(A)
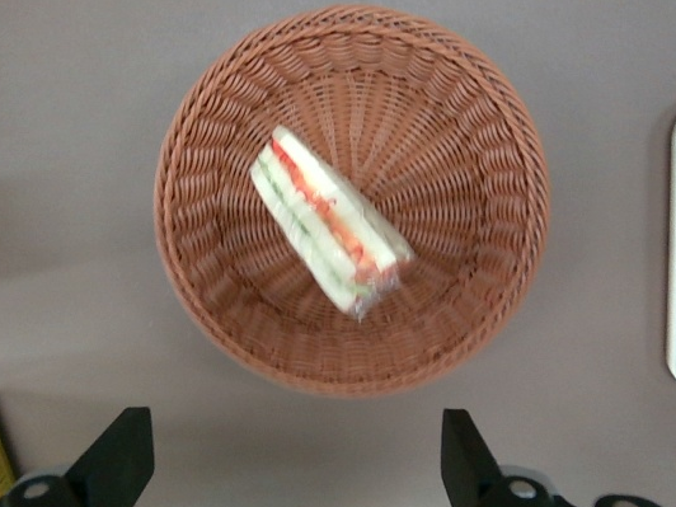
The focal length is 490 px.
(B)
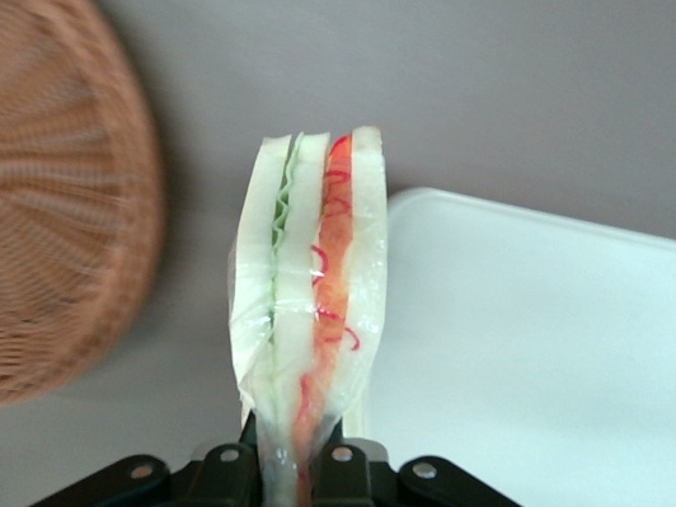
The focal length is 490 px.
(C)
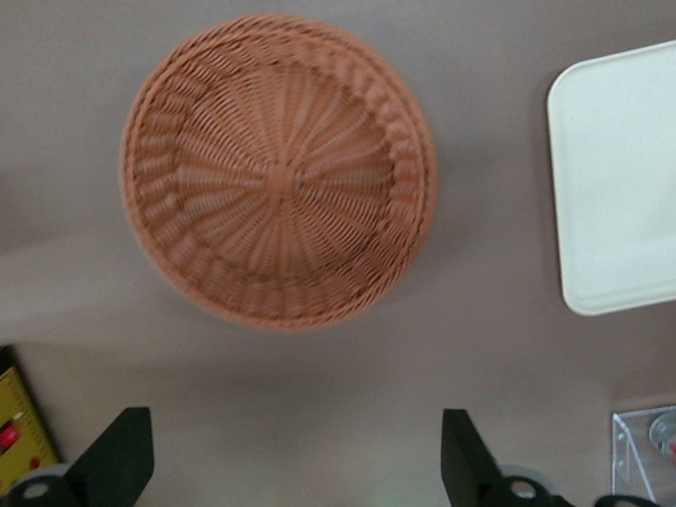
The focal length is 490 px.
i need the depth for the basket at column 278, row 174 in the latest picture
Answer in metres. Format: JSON {"result_m": 0.492}
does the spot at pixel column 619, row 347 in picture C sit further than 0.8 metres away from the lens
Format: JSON {"result": false}
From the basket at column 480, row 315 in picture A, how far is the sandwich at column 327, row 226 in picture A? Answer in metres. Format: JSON {"result_m": 0.155}
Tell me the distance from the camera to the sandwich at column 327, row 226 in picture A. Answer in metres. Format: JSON {"result_m": 0.320}
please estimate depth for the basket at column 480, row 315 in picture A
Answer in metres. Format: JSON {"result_m": 0.391}
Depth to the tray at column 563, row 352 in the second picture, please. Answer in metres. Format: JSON {"result_m": 0.340}
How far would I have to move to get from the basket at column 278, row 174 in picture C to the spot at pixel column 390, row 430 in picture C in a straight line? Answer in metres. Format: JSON {"result_m": 0.343}
